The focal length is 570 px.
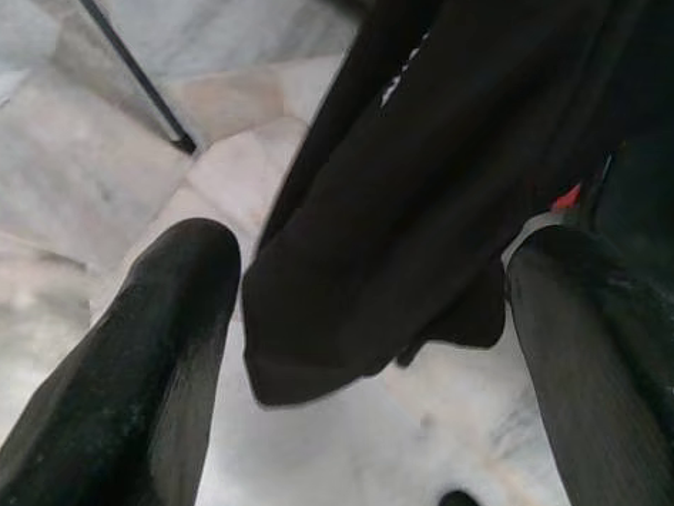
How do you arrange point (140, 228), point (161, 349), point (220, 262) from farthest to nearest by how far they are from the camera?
point (140, 228)
point (220, 262)
point (161, 349)

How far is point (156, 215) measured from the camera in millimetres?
842

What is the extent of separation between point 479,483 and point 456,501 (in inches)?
1.96

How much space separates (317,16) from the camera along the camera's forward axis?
1085 mm

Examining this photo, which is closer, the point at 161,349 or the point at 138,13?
the point at 161,349

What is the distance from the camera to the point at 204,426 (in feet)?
0.250

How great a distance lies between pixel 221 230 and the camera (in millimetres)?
99

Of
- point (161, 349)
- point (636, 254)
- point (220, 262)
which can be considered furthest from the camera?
point (636, 254)

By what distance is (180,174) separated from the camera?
87.8cm

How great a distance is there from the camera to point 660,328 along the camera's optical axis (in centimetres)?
6.8

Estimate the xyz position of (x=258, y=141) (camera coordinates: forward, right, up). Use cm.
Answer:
(93.6, -13.0, 18.3)

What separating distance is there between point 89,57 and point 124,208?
0.290m

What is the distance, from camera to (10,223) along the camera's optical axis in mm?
785

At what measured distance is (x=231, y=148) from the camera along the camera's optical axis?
3.011 feet

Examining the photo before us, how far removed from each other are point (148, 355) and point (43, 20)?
1065 millimetres

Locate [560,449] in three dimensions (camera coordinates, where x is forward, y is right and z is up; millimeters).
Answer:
(81, 31, -28)

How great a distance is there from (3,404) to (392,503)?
20.06 inches

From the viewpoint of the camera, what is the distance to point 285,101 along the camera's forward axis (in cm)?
98.0

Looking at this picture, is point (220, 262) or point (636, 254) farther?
point (636, 254)

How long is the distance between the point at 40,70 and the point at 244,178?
1.225 ft

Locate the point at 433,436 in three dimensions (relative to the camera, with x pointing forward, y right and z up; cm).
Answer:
(81.5, 13.7, -26.2)

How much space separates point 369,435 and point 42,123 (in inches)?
26.65

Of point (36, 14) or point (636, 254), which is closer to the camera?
point (636, 254)
